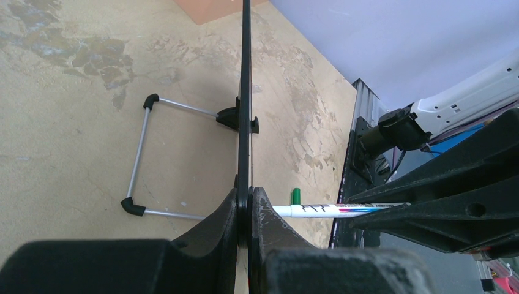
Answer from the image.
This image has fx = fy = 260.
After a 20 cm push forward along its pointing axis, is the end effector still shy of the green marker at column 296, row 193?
nope
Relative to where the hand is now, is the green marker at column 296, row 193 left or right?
right
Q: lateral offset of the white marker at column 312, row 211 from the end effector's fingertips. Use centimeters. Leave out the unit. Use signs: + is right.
4.4
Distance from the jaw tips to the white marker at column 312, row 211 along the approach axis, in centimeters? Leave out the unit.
1.7
